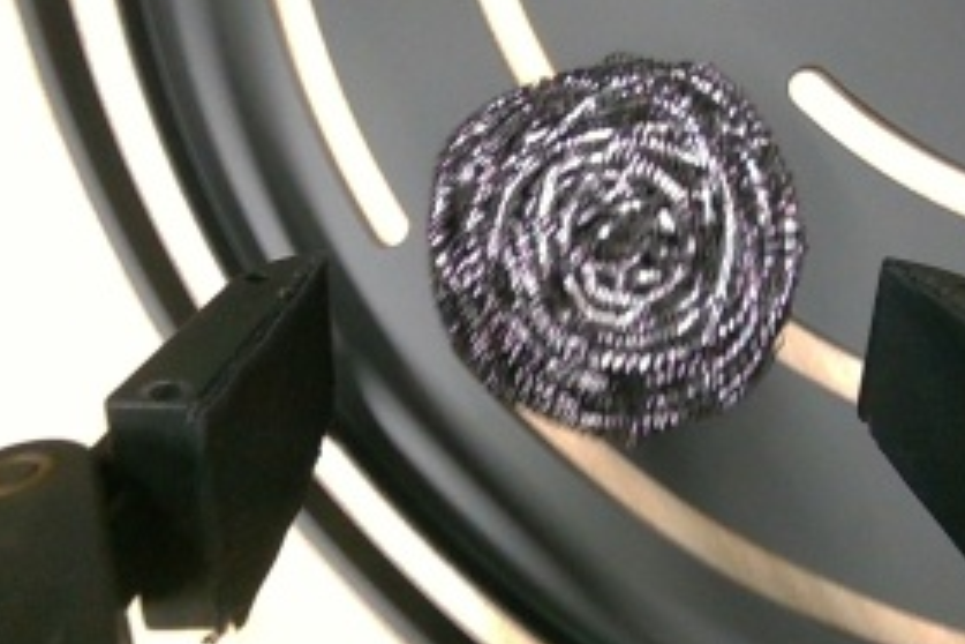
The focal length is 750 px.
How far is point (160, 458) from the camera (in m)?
0.065
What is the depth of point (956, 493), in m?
0.079
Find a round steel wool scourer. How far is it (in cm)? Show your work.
Location: (620, 237)
Endpoints: (439, 310), (794, 191)
Size in the image = sqrt((794 - 439)**2 + (310 - 191)**2) = 374 px
Physical size ~ 5.6 cm
Depth = focal length * physical size / size in the image = 750 * 5.6 / 374 = 11.2 cm
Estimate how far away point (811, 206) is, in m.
0.144
